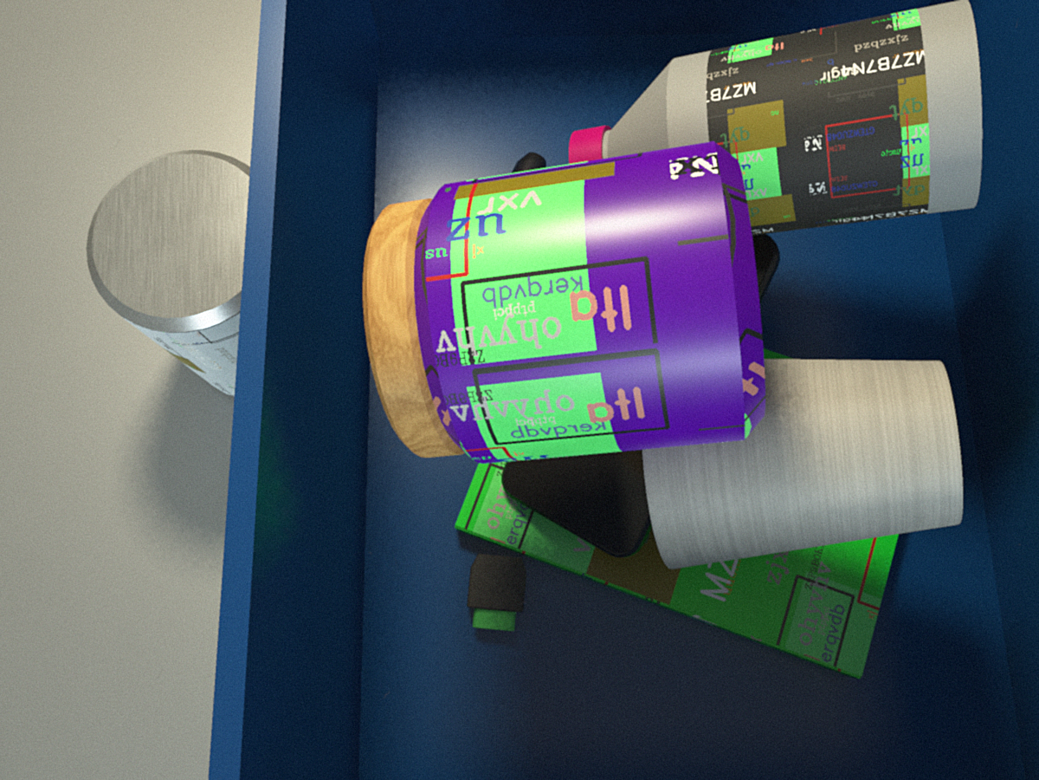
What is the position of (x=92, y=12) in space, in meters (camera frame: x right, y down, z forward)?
(-0.233, -0.205, 0.481)

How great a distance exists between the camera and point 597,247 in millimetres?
223

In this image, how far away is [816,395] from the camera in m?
0.280

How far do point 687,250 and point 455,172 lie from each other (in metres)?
0.257

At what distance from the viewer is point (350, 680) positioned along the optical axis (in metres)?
0.364

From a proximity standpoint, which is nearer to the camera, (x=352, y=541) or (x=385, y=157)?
(x=352, y=541)

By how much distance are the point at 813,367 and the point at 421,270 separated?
0.138 metres

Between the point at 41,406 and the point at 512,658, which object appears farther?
the point at 41,406

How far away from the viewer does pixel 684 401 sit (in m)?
0.229

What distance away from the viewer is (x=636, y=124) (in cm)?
32.3

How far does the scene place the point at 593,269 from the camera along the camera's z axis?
222 millimetres

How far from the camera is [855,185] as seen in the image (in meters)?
0.296

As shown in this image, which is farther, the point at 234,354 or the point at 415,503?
the point at 415,503

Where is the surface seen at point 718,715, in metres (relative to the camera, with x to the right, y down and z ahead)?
(0.086, 0.141, 0.383)

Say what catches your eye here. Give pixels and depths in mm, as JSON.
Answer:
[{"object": "bottle", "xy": [826, 119], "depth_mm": 288}, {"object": "cup", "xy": [815, 464], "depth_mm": 274}]

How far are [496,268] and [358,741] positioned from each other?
0.801 ft

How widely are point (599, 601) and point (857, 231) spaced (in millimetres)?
223

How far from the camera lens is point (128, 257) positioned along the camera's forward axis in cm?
32.5
